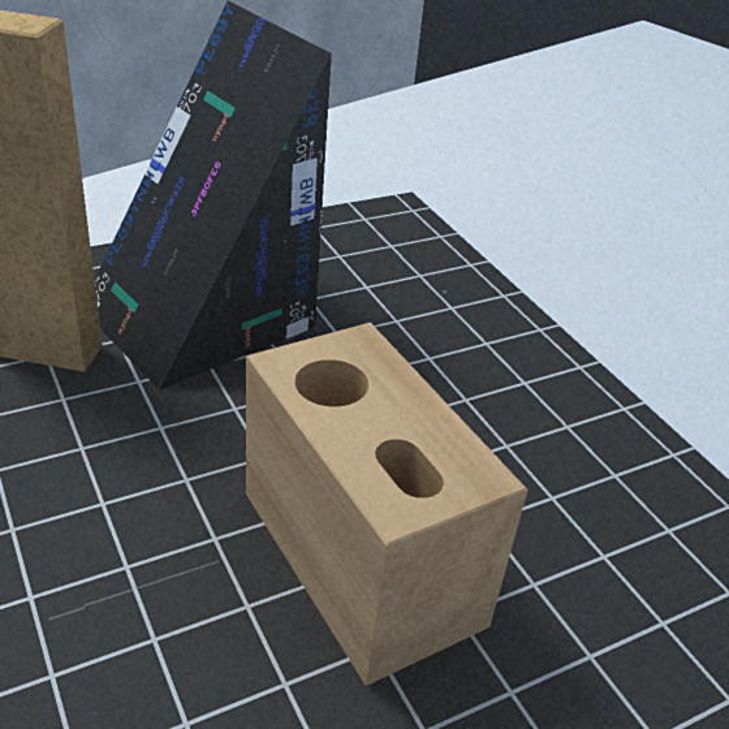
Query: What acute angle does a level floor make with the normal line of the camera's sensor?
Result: 38°
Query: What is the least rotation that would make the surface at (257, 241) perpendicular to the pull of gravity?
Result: 90°
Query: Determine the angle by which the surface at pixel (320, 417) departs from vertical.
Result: 90°
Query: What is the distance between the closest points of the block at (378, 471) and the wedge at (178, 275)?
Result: 0.059 m
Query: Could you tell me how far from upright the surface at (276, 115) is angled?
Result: 33°
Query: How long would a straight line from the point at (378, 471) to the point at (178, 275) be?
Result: 0.137 m
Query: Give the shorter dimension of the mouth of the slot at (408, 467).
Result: 0.012 m
